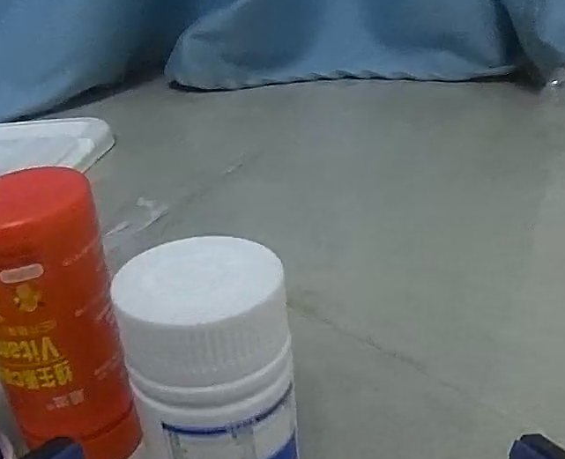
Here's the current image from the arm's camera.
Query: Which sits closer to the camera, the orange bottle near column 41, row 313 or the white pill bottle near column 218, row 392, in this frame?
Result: white pill bottle
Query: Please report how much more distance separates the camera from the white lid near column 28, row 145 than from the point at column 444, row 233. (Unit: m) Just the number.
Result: 0.175
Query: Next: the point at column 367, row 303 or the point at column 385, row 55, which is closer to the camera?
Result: point at column 367, row 303
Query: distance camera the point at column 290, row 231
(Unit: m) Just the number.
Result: 0.405
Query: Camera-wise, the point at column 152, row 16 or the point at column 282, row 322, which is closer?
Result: point at column 282, row 322
